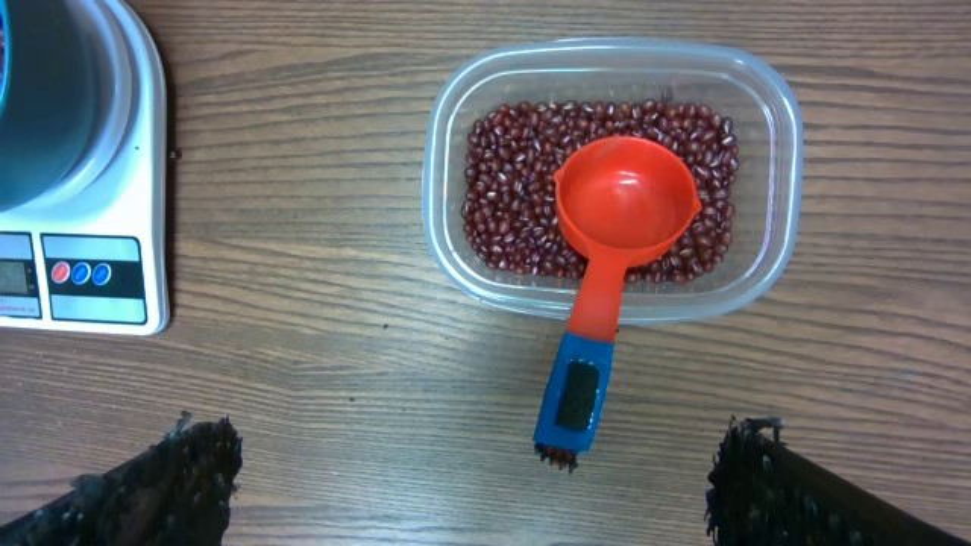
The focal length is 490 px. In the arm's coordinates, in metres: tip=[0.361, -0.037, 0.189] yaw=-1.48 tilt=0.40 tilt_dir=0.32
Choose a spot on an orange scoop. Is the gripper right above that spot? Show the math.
Orange scoop: pixel (628, 205)
Spot straight below the gripper: (515, 316)
Offset right in the image: about 0.058 m
Offset up in the image: about 0.062 m
Image right, in the arm's axes = (cos(yaw), sin(yaw)) = (cos(-1.48), sin(-1.48)) = (0.091, -0.996)
Image up, in the arm's axes = (-sin(yaw), cos(yaw)) = (0.996, 0.091)
Move = offset right * image right + offset up * image up = 0.058 * (0.091, -0.996) + 0.062 * (0.996, 0.091) = (0.067, -0.052) m
Goal = tip + move = (0.361, -0.037) + (0.067, -0.052) = (0.428, -0.089) m
Length of the move = sqrt(0.067^2 + (-0.052)^2) = 0.085 m
Lined up (within 0.02 m)? 0.085 >= 0.02, so no
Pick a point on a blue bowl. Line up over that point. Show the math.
Blue bowl: pixel (49, 85)
Spot straight below the gripper: (515, 316)
Offset right in the image: about -0.217 m
Offset up in the image: about 0.115 m
Image right, in the arm's axes = (cos(yaw), sin(yaw)) = (cos(-1.48), sin(-1.48)) = (0.091, -0.996)
Image up, in the arm's axes = (-sin(yaw), cos(yaw)) = (0.996, 0.091)
Move = offset right * image right + offset up * image up = -0.217 * (0.091, -0.996) + 0.115 * (0.996, 0.091) = (0.095, 0.227) m
Goal = tip + move = (0.361, -0.037) + (0.095, 0.227) = (0.456, 0.190) m
Length of the move = sqrt(0.095^2 + 0.227^2) = 0.246 m
Lined up already (within 0.02 m)? 0.246 >= 0.02, so no
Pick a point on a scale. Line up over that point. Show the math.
Scale: pixel (82, 237)
Spot straight below the gripper: (515, 316)
Offset right in the image: about -0.265 m
Offset up in the image: about 0.046 m
Image right, in the arm's axes = (cos(yaw), sin(yaw)) = (cos(-1.48), sin(-1.48)) = (0.091, -0.996)
Image up, in the arm's axes = (-sin(yaw), cos(yaw)) = (0.996, 0.091)
Move = offset right * image right + offset up * image up = -0.265 * (0.091, -0.996) + 0.046 * (0.996, 0.091) = (0.022, 0.268) m
Goal = tip + move = (0.361, -0.037) + (0.022, 0.268) = (0.383, 0.231) m
Length of the move = sqrt(0.022^2 + 0.268^2) = 0.269 m
Lined up already (within 0.02 m)? 0.269 >= 0.02, so no
